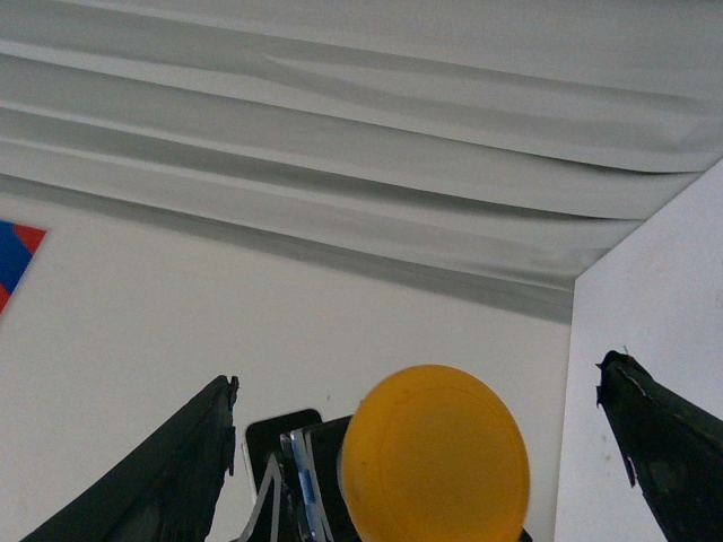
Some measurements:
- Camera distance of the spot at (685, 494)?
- Roughly 7.6 centimetres.
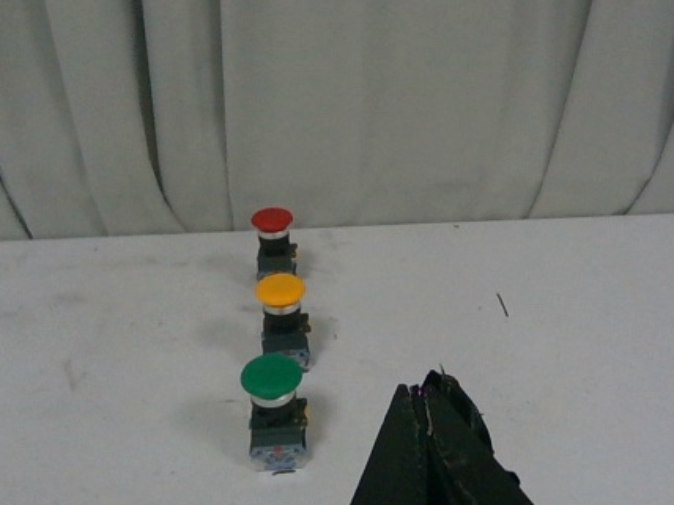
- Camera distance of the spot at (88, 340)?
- Roughly 54.6 centimetres.
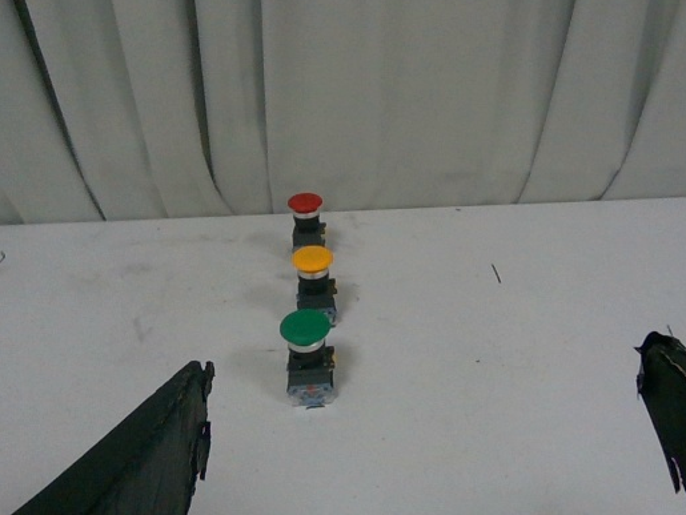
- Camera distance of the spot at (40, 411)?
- Roughly 44.6 centimetres.
